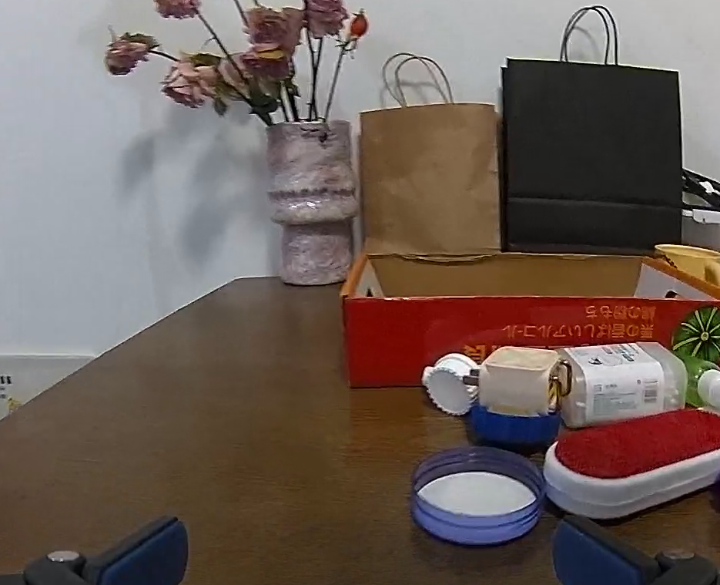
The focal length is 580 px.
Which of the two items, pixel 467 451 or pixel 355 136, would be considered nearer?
pixel 467 451

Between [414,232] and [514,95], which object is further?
[414,232]

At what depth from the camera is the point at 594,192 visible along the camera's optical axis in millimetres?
729

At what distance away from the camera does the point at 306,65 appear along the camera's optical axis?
2.855 feet

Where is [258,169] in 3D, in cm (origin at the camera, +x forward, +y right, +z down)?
(92.8, -16.7, -20.7)

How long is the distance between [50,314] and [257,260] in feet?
1.596

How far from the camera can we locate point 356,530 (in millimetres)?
253

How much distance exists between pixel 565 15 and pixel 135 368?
781 mm

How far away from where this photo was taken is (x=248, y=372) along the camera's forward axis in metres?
0.475

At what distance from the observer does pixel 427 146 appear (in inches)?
31.97

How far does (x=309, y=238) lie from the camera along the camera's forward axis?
82.2 centimetres

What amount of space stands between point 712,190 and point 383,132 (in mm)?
495

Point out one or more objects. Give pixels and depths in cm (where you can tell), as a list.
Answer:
- red cardboard box (536, 330): 40.6 cm
- brown paper bag (427, 177): 81.4 cm
- white charger plug (517, 382): 31.5 cm
- black bag (591, 155): 72.1 cm
- red-topped lint brush (639, 463): 24.5 cm
- clear bottle (622, 382)

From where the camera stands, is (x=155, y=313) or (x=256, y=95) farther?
(x=155, y=313)

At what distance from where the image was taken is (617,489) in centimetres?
23.3

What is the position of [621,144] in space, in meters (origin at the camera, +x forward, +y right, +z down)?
(0.709, 0.350, -0.211)

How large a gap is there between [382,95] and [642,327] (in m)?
0.602

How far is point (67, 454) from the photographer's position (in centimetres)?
33.7
